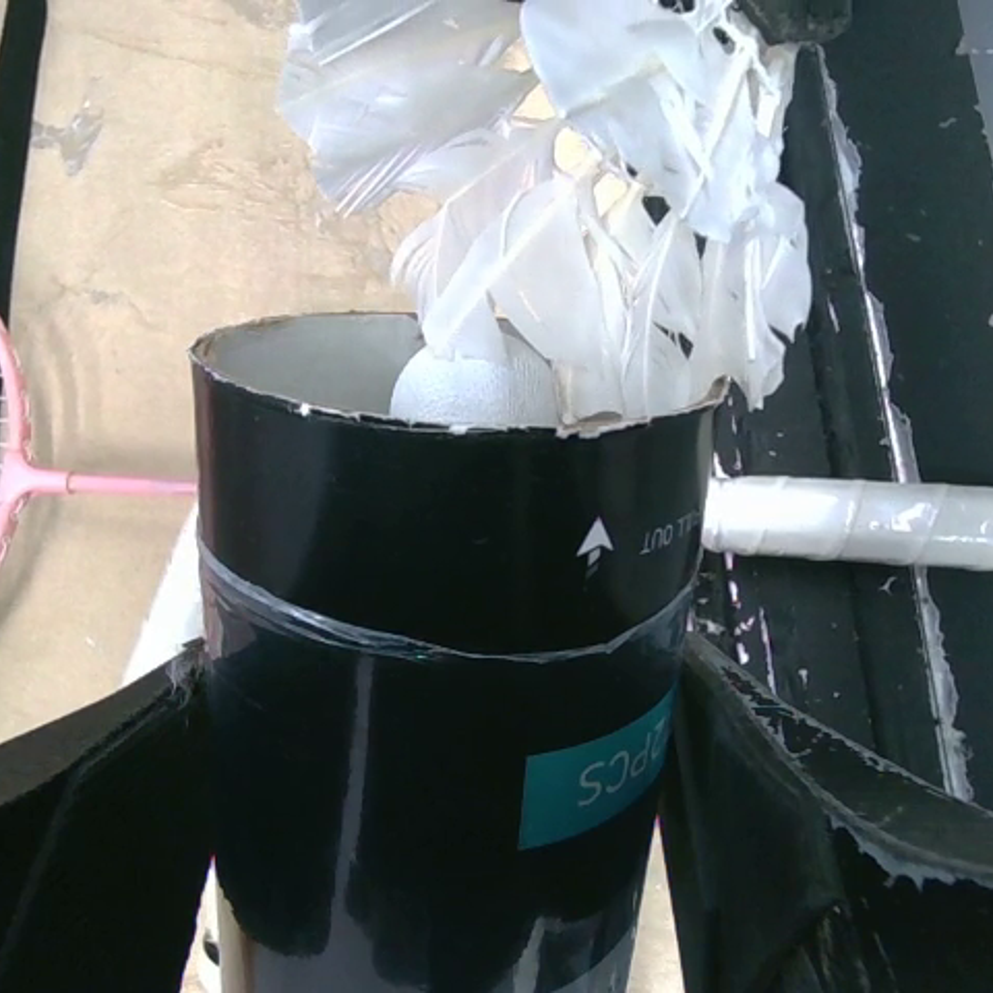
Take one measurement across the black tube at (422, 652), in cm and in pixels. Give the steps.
Real size ≈ 5.8 cm
Edge pixels: (209, 652), (681, 652)
Apparent size = 681 − 209 = 472 px
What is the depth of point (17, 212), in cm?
40.6
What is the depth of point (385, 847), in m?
0.101
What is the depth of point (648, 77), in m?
0.102
